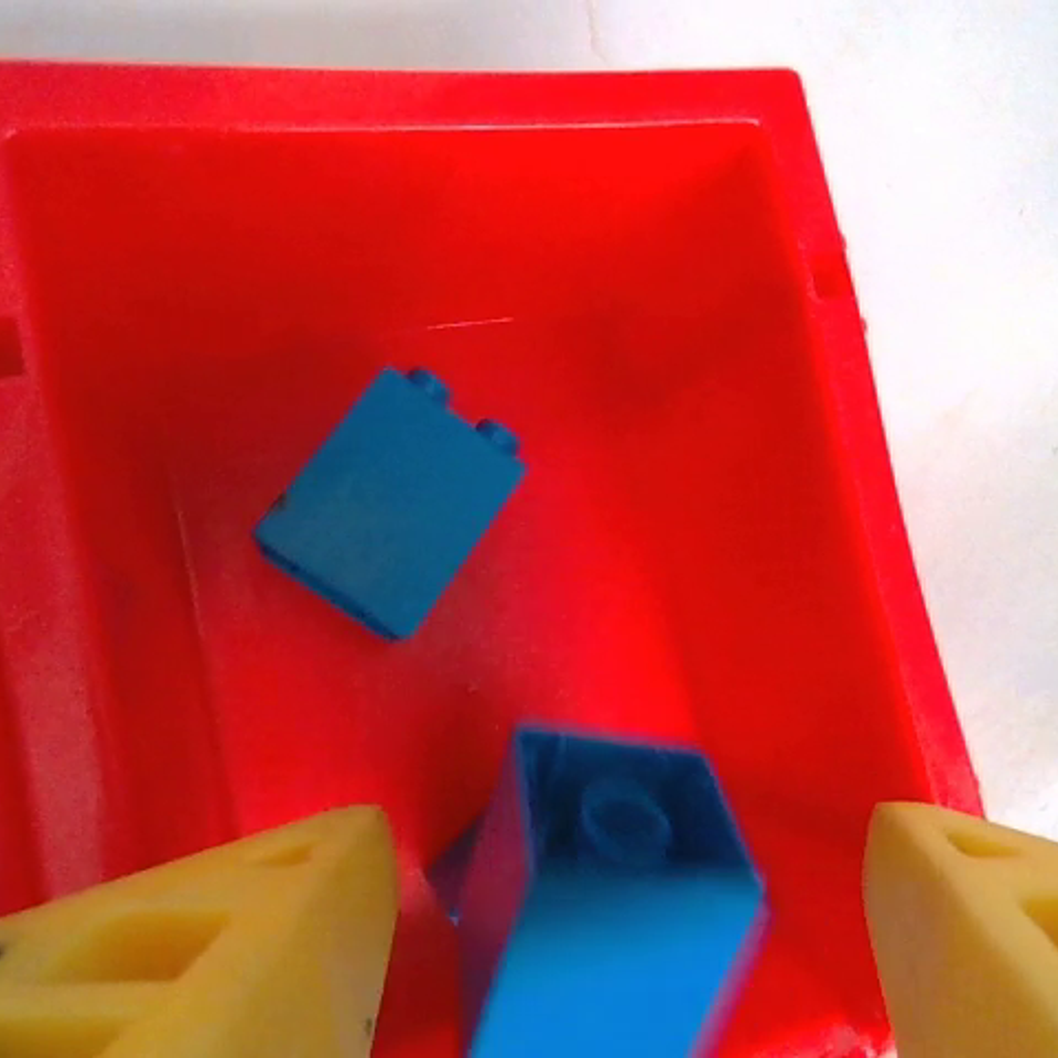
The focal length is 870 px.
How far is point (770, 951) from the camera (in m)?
0.171
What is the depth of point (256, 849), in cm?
8.0
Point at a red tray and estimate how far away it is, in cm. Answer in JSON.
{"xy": [168, 265], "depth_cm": 13.2}
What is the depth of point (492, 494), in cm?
15.7
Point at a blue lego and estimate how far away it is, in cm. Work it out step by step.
Location: (375, 527)
Edges: (323, 596), (455, 417)
Span in pixels = sqrt((455 - 323)^2 + (596 - 417)^2) = 222 px
Real span ≈ 3.9 cm
Distance from the camera = focal length * real span / span in pixels = 870 * 3.9 / 222 = 15.3 cm
